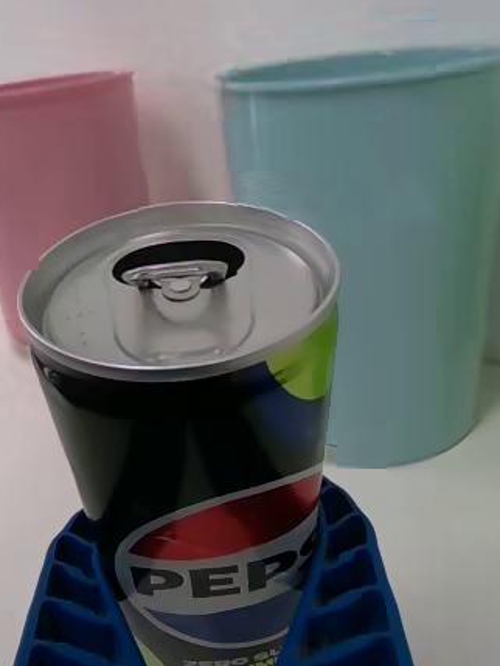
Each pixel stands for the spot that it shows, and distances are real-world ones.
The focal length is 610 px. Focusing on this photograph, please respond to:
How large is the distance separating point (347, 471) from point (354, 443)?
0.018 m

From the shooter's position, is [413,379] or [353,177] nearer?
[353,177]

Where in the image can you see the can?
(190, 444)

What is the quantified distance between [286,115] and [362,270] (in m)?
0.086

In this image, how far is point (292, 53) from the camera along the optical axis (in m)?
0.449

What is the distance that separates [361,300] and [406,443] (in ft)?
0.320

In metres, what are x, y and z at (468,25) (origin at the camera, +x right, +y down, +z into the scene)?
(0.133, -0.188, 0.378)

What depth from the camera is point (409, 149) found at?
0.285m

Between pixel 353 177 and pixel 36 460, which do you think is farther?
pixel 36 460

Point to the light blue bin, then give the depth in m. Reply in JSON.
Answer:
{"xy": [384, 244], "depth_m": 0.308}

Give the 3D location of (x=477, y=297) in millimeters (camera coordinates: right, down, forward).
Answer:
(125, -20, 344)

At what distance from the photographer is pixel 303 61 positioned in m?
0.401

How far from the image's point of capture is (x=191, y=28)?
486 mm

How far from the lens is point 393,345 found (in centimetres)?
33.5

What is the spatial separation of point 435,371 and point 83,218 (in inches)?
11.13

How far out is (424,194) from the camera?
0.298 meters

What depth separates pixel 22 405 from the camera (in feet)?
1.525

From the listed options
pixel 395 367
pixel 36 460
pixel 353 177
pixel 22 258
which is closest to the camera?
pixel 353 177

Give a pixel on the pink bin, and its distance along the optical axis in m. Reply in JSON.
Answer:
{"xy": [52, 188], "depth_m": 0.446}

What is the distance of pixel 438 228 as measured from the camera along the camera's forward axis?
309 mm
